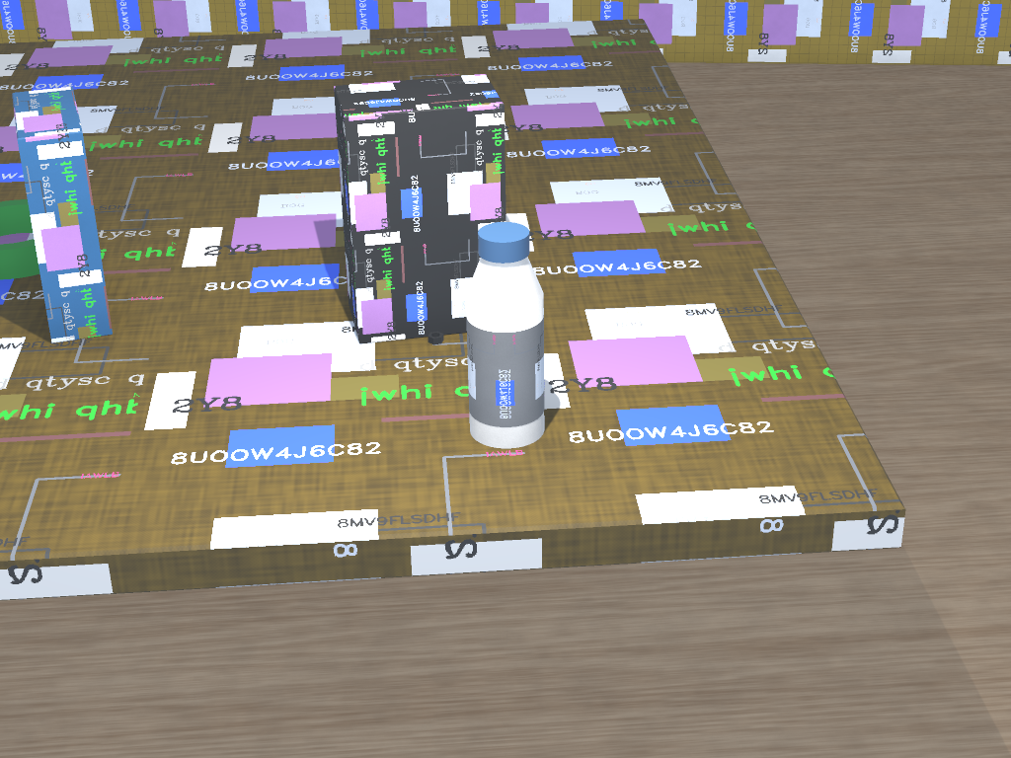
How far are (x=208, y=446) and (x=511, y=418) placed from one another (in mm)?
187

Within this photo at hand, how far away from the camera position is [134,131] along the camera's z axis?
4.872ft

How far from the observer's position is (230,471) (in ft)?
3.176

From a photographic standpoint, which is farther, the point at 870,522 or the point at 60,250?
the point at 60,250

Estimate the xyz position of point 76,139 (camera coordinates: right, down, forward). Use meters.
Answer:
(-0.280, -0.156, 1.056)

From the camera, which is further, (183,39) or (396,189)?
(183,39)

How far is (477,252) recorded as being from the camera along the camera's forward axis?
1.093 m

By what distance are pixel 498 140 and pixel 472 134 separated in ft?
0.058

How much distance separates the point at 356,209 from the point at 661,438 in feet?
0.827

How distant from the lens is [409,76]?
1.612m

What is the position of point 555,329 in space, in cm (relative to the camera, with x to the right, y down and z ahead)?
(3.5, -3.5, 112.4)

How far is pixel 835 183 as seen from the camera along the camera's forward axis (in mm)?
3621

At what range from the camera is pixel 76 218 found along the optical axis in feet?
3.545

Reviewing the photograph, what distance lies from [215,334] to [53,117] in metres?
0.180

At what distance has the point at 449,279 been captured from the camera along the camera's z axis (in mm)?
1099

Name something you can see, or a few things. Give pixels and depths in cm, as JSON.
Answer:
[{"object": "bottle", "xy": [505, 341], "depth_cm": 95.0}]

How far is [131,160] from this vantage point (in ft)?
4.663

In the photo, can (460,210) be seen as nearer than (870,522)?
No
